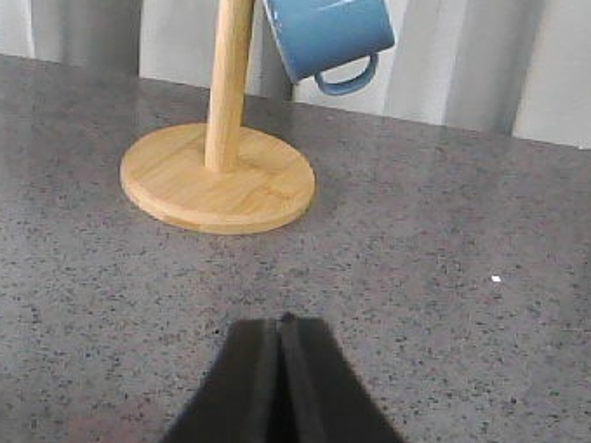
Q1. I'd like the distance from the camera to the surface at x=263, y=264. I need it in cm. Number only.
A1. 50.3

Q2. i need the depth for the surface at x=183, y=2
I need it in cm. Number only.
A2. 68.0

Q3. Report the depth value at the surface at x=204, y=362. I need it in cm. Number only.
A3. 42.8

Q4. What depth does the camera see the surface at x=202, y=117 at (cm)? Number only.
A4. 65.5

